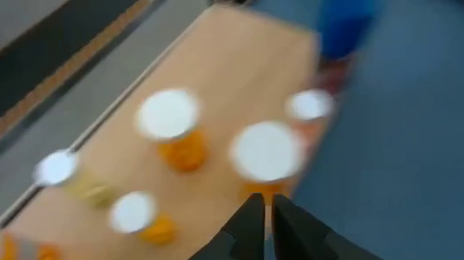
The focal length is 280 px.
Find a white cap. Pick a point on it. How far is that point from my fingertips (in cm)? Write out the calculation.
Where the fingertips would meet: at (268, 205), depth: about 11.0 cm
White cap: at (266, 148), depth: about 18.7 cm
Ahead = object depth - fingertip depth = 18.7 - 11.0 = 7.7 cm
Right of the fingertips: about 0.6 cm
Down from the fingertips: about -2.5 cm
Straight-line distance = sqrt(ahead^2 + right^2 + down^2) = sqrt(7.7^2 + 0.6^2 + (-2.5)^2) = 8.1 cm
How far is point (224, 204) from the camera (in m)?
0.239
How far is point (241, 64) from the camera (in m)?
0.308
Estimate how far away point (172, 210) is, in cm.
23.9
